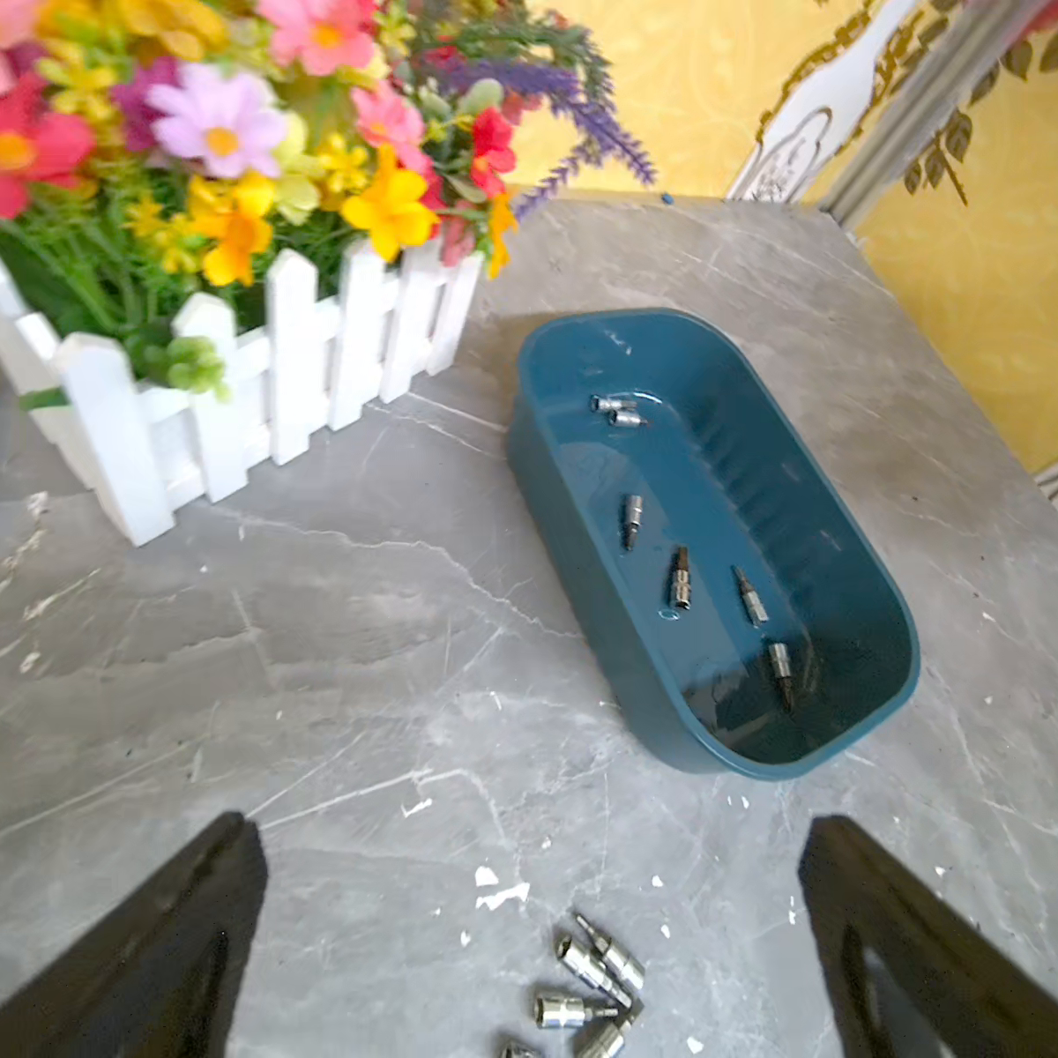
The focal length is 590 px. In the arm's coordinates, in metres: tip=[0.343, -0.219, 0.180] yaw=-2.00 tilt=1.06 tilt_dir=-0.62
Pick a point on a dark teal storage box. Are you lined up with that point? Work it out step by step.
Dark teal storage box: at (723, 472)
Going straight down, the gripper lands at: (382, 884)
Error right in the image ≈ 0.193 m
Error up in the image ≈ 0.224 m
Image right, in the arm's axes = (cos(yaw), sin(yaw)) = (cos(-2.00), sin(-2.00)) = (-0.416, -0.909)
Image up, in the arm's axes = (-sin(yaw), cos(yaw)) = (0.909, -0.416)
Move = error right · image right + error up · image up = 0.193 · (-0.416, -0.909) + 0.224 · (0.909, -0.416) = (0.123, -0.269) m
New position = tip + move = (0.343, -0.219) + (0.123, -0.269) = (0.466, -0.488) m
Length of the move = √(0.123² + (-0.269)²) = 0.296 m
Lined up (within 0.02 m)? 0.296 ≥ 0.02, so no
